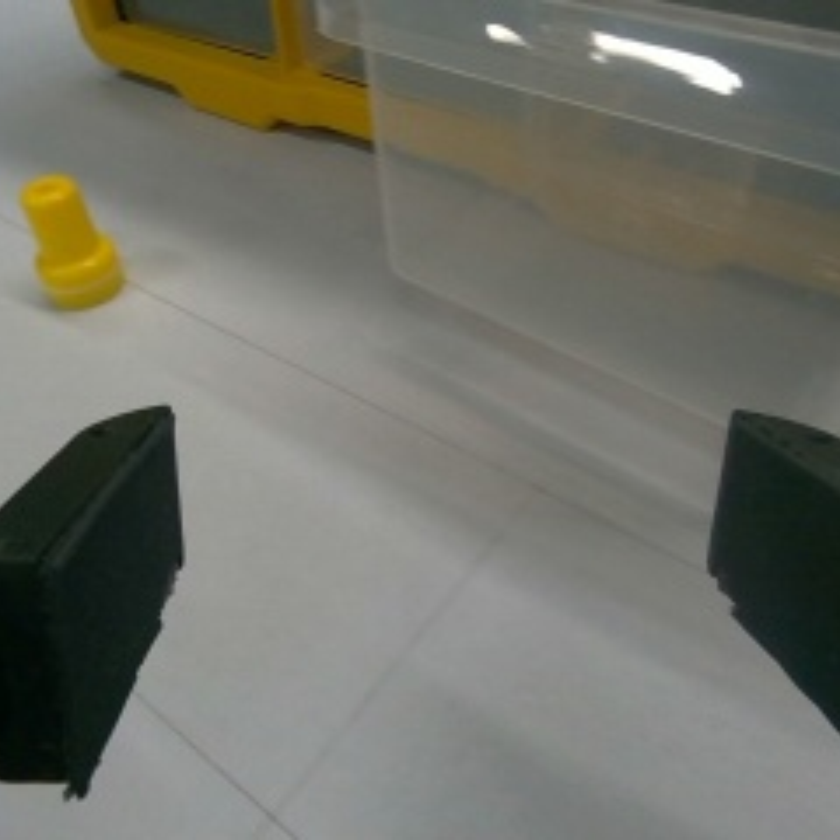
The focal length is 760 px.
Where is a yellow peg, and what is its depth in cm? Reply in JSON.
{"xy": [82, 274], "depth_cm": 24.0}
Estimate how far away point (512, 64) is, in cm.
13.1
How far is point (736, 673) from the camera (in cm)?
14.9
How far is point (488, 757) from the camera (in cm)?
14.3
